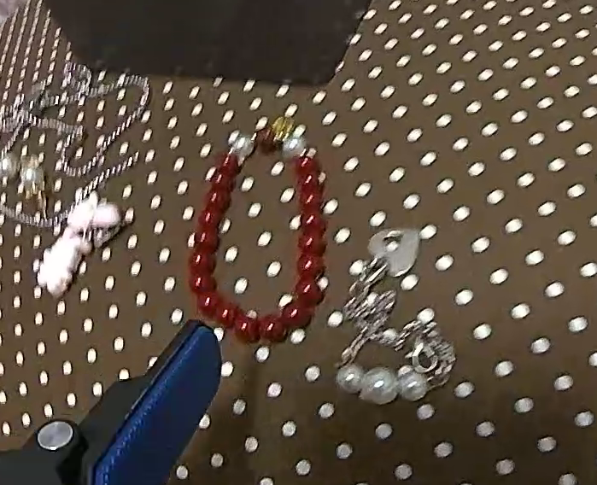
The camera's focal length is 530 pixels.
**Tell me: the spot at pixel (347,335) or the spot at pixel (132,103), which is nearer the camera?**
spot at pixel (347,335)

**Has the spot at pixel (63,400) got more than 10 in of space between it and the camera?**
no

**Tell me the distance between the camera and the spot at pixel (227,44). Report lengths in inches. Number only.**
7.7

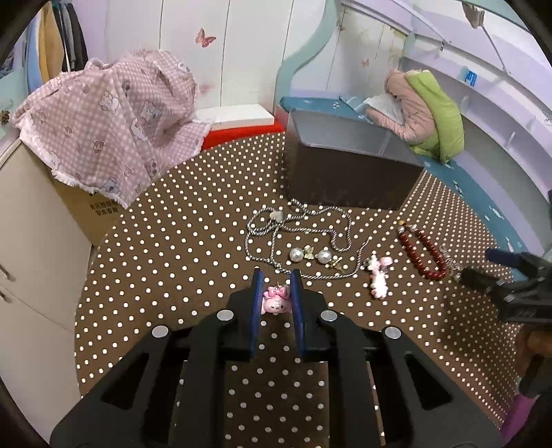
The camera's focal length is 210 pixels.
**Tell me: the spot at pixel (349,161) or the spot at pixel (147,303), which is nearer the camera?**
spot at pixel (147,303)

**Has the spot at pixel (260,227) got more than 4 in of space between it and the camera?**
yes

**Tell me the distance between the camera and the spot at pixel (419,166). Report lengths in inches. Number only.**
7.1

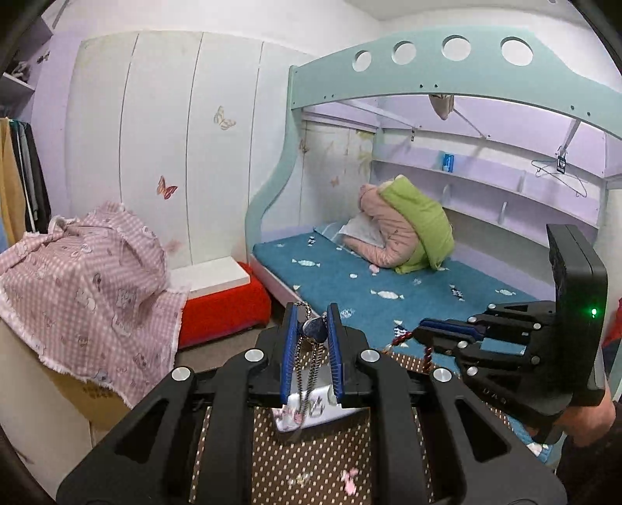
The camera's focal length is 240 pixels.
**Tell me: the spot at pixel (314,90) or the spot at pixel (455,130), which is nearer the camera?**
spot at pixel (314,90)

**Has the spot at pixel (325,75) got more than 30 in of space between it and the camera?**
yes

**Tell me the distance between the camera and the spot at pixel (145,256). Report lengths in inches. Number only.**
34.9

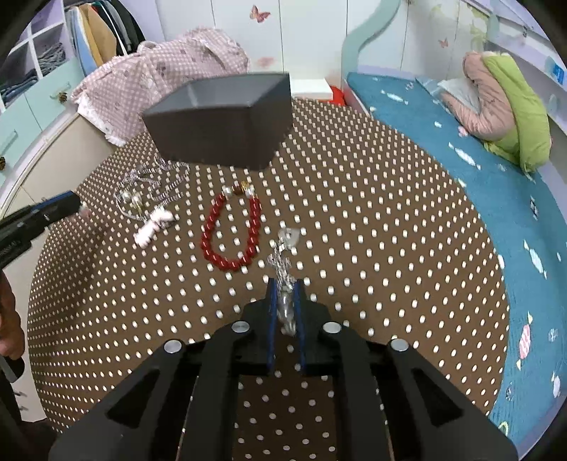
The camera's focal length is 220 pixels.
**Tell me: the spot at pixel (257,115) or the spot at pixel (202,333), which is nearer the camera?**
spot at pixel (202,333)

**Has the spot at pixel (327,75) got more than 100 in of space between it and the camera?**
no

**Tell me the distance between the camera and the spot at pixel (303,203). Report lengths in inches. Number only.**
7.0

